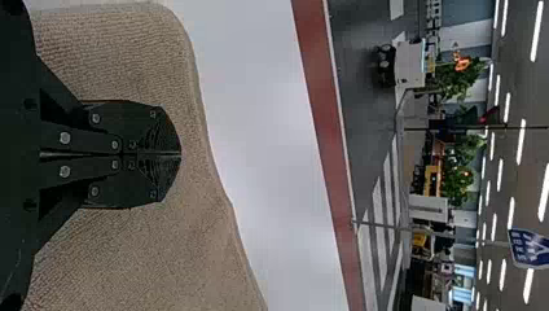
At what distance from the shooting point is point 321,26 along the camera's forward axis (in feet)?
8.56

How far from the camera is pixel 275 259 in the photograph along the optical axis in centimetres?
40.3

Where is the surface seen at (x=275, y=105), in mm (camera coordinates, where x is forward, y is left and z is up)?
(388, -1, 67)

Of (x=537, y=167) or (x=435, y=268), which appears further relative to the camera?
(x=435, y=268)

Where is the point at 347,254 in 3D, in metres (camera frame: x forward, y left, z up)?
(3.469, -0.906, -1.245)

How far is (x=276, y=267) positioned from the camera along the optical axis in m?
0.41

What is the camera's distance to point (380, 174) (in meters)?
5.00

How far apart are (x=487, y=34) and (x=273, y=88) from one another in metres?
15.68

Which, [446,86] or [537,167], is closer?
[537,167]

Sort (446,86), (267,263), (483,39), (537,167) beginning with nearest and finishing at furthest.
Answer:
(267,263), (537,167), (446,86), (483,39)

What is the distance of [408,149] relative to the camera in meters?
7.91

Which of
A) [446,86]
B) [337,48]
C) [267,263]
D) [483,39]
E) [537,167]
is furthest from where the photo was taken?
[483,39]

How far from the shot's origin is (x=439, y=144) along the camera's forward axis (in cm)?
1226.4

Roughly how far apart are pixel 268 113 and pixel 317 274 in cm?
33.0

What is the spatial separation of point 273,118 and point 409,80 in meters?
4.79

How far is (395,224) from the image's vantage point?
21.098 feet

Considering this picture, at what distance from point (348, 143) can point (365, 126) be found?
858mm

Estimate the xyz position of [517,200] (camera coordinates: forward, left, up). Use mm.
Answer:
(7187, -6284, -1189)

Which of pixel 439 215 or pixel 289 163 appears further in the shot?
pixel 439 215

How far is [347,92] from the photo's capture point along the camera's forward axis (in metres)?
3.34

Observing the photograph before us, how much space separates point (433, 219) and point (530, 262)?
486.3 cm

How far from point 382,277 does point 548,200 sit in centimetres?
348.0

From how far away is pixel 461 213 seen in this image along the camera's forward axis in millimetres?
11682
